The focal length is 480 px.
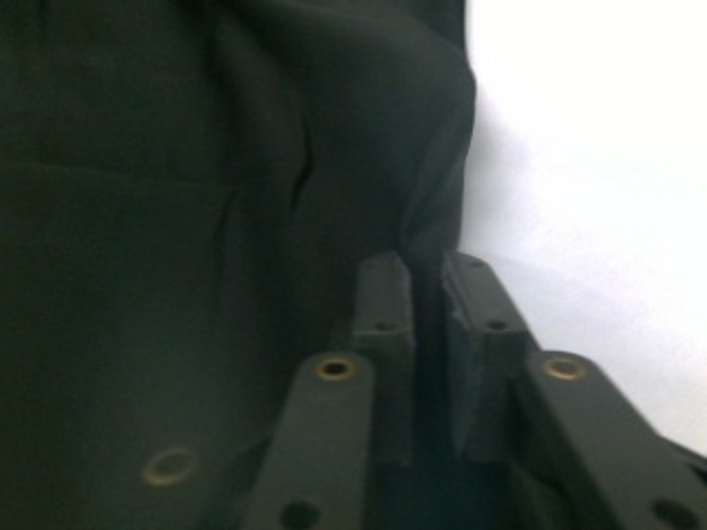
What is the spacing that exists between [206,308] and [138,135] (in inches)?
2.93

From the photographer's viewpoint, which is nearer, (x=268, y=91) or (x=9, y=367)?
(x=9, y=367)

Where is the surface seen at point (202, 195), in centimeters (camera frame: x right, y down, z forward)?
(-4.7, -2.2, 15.3)

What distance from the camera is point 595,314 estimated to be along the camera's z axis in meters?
0.13

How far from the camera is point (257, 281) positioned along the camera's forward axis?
0.13 m

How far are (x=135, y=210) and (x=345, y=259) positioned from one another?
74 millimetres

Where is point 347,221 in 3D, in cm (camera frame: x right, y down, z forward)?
(-0.1, -1.2, 13.1)

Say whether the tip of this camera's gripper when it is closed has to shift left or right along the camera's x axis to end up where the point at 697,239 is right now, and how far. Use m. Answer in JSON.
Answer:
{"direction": "right", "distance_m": 0.083}

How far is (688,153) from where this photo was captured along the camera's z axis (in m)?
0.14

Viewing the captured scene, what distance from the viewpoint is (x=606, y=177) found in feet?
0.47

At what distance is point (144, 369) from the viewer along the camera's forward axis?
12.3cm

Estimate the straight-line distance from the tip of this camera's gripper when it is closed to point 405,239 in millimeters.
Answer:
15

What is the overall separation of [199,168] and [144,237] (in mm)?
28

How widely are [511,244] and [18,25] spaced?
0.689 feet

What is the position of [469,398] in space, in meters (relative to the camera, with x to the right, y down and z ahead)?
(0.018, 0.021, 0.075)

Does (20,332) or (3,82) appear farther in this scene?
(3,82)

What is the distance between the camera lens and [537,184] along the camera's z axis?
145mm

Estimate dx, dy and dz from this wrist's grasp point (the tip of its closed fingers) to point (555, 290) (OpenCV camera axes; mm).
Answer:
(43, 1, 21)

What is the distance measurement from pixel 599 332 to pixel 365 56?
0.11 meters

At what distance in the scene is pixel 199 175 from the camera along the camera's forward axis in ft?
0.52

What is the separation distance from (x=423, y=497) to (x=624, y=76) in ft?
0.48

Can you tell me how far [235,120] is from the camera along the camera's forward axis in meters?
0.16

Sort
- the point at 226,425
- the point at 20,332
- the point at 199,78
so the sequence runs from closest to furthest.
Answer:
1. the point at 226,425
2. the point at 20,332
3. the point at 199,78

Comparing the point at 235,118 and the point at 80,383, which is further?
the point at 235,118

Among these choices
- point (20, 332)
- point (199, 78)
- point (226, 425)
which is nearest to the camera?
point (226, 425)

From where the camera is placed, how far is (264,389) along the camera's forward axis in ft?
0.38

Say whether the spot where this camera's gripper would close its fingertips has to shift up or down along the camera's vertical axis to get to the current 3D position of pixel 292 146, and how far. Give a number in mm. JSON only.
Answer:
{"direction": "up", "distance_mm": 43}
